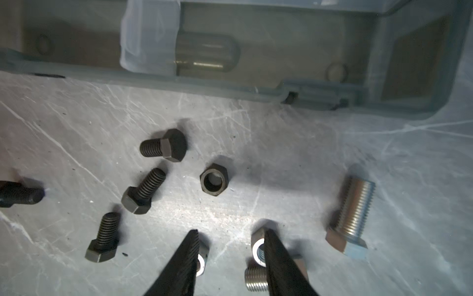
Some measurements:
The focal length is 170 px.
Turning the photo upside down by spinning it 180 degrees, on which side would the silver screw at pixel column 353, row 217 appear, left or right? left
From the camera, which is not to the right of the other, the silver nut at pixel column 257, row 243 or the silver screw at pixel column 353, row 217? the silver nut
